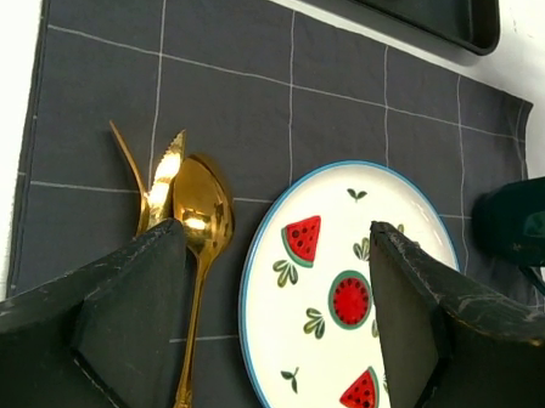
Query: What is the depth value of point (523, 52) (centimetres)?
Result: 53.5 centimeters
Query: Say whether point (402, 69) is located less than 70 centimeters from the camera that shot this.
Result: yes
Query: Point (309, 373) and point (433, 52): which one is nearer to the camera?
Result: point (309, 373)
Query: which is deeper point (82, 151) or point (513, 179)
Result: point (513, 179)
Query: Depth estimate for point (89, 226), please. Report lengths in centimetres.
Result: 26.5 centimeters
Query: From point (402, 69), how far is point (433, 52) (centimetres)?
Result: 5.5 centimeters
